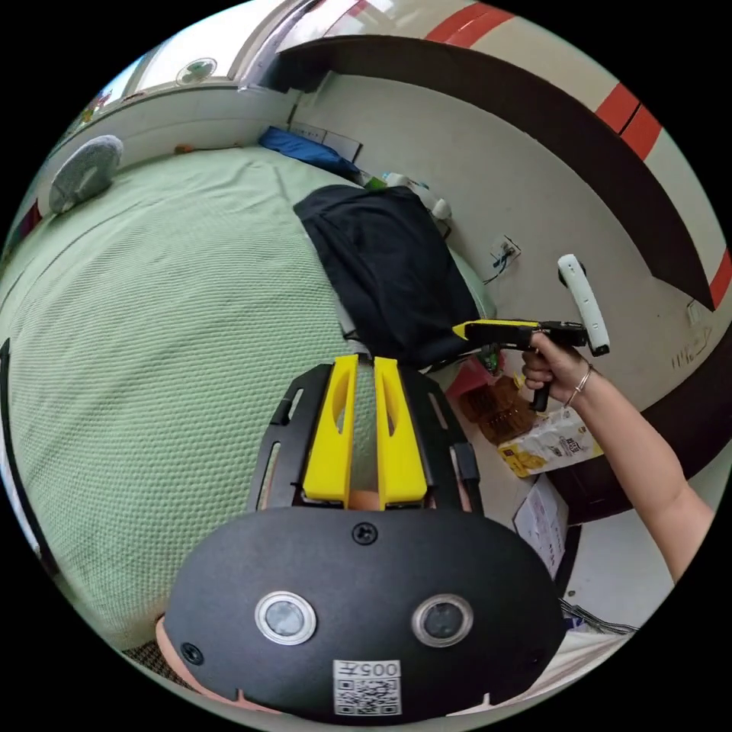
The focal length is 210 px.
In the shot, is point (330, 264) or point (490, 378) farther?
point (490, 378)

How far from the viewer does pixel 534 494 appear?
3.721ft

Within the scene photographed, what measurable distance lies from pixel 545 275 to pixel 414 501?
114.6 cm

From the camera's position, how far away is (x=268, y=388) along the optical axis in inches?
9.39

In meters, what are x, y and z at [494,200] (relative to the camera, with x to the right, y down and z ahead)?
(0.584, -0.787, 0.696)

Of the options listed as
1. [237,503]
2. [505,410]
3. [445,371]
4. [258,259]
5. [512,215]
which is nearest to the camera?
[237,503]

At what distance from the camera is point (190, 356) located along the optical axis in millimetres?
210

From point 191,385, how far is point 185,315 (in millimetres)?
107

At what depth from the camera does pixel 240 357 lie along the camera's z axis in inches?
9.46

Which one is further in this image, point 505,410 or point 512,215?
point 505,410

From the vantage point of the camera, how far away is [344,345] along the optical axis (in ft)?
1.031

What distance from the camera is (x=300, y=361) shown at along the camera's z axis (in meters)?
0.273

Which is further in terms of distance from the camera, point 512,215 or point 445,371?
point 512,215

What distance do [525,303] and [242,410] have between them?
1172 millimetres

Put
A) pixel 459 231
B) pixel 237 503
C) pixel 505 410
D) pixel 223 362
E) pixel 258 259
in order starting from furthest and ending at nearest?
pixel 505 410
pixel 459 231
pixel 258 259
pixel 223 362
pixel 237 503

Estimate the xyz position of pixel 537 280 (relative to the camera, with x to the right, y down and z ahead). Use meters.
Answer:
(0.792, -0.422, 0.759)

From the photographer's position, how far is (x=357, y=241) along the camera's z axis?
13.40 inches

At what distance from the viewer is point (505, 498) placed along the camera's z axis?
1018 mm

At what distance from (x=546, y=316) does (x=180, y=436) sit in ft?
4.216

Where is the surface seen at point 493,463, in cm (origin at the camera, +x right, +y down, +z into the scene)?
(77.6, 57.3, 111.6)

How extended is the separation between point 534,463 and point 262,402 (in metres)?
1.498

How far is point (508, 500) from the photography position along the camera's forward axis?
1.021 metres

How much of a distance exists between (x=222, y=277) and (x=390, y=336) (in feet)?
0.932
